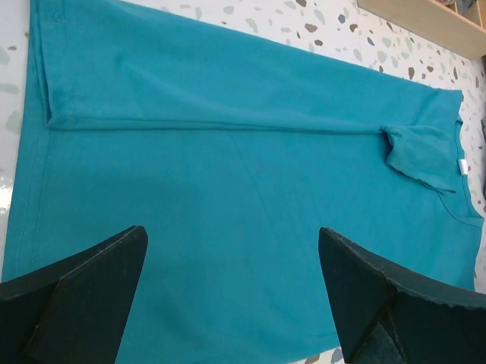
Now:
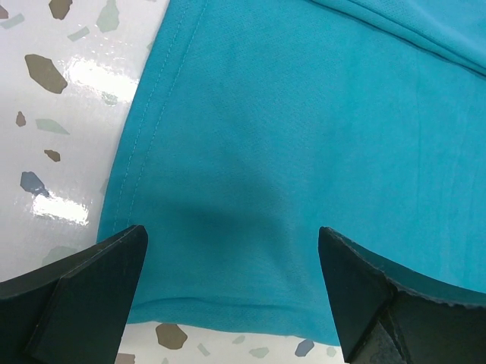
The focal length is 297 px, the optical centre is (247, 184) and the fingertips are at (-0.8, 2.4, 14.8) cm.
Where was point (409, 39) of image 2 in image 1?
[219, 128]
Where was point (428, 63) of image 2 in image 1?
[241, 137]
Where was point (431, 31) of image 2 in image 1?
[229, 118]
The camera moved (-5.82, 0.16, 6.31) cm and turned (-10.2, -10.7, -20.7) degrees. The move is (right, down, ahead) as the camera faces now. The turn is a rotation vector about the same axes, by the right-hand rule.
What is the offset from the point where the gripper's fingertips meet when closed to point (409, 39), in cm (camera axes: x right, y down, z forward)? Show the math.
In image 1: (219, 128)
Lens distortion: small
Without the rotation = (219, 128) rotated by (10.2, 10.7, 20.7) degrees = (306, 75)
Disparity in x = 306 - 409 = -103 px
Pixels from centre = 306 - 247 = 59 px
Depth = (focal length * move right - pixels from centre * move ahead) / disparity = (297 * (-5.82) - 59 * 6.31) / (-103) = (-1728.54 - 372.29) / (-103) = -2100.83 / (-103) = 20.4 cm
Right of the camera ~ 11.3 cm
Down from the camera ~ -10.1 cm
Offset = (right, down, depth) - fingertips = (11.3, -10.1, 20.4) - (-0.8, 2.4, 14.8) = (12.1, -12.5, 5.6) cm
Would closing now pinch that exact spot? no
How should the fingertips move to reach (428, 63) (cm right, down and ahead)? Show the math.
In image 1: (241, 137)
Lens distortion: small
Without the rotation = (241, 137) rotated by (10.2, 10.7, 20.7) degrees = (325, 92)
Disparity in x = 325 - 428 = -103 px
Pixels from centre = 325 - 247 = 78 px
Depth = (focal length * move right - pixels from centre * move ahead) / disparity = (297 * (-5.82) - 78 * 6.31) / (-103) = (-1728.54 - 492.18) / (-103) = -2220.72 / (-103) = 21.6 cm
Right of the camera ~ 13.3 cm
Down from the camera ~ -9.0 cm
Offset = (right, down, depth) - fingertips = (13.3, -9.0, 21.6) - (-0.8, 2.4, 14.8) = (14.1, -11.4, 6.8) cm
Would closing now pinch that exact spot? no
